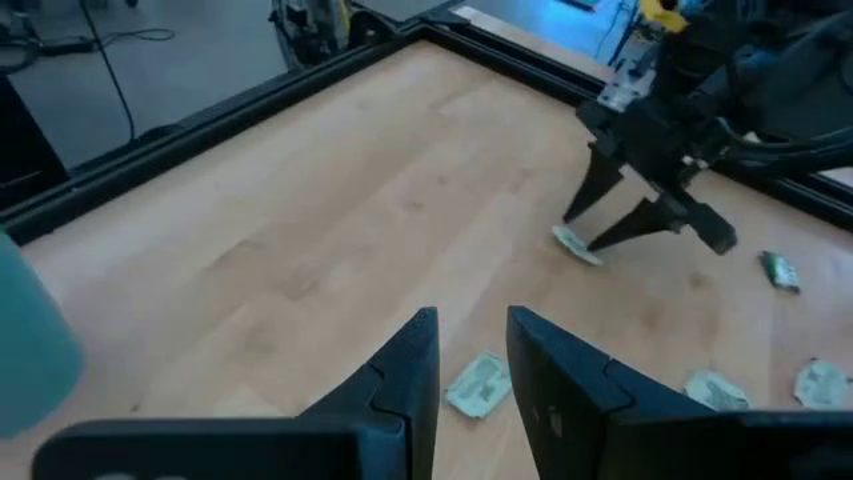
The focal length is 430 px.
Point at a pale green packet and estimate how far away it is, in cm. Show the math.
Position in the image: (481, 387)
Edges: (463, 369), (497, 403)
Size in the image = √((497 − 463)² + (403 − 369)²) = 48 px
Actual size ≈ 3.2 cm
Depth = focal length × actual size / size in the image = 430 × 3.2 / 48 = 28.7 cm
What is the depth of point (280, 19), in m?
1.70
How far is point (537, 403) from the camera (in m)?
0.08
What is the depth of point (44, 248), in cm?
31.3
